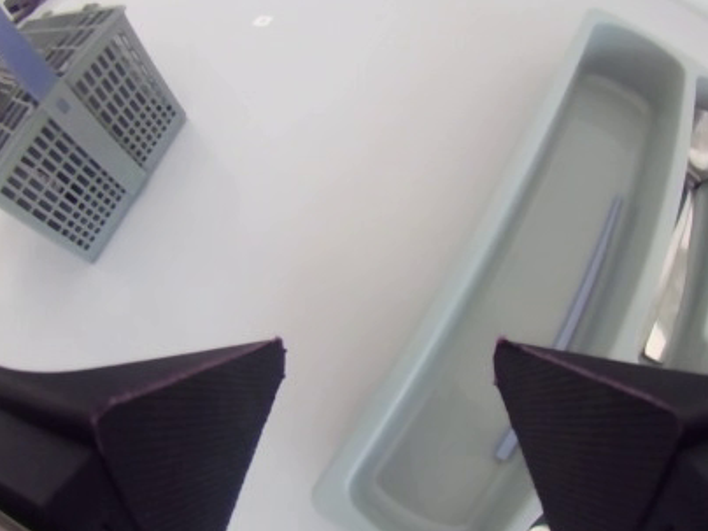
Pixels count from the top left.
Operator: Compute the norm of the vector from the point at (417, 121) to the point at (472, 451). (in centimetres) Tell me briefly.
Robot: The Euclidean distance from the point at (417, 121) to the point at (472, 451) measures 20.8 centimetres.
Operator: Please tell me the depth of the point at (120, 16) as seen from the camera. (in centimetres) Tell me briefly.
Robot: Along the camera's viewing axis, the point at (120, 16) is 18.2 centimetres out.
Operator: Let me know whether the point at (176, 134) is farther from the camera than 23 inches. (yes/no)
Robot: no
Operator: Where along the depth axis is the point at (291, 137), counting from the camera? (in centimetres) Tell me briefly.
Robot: The z-distance from the camera to the point at (291, 137) is 26.7 centimetres.
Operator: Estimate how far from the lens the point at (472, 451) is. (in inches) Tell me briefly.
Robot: The range from the camera to the point at (472, 451) is 7.1 inches.
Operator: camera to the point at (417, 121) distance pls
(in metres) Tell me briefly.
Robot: Looking through the camera, the point at (417, 121) is about 0.256 metres away.
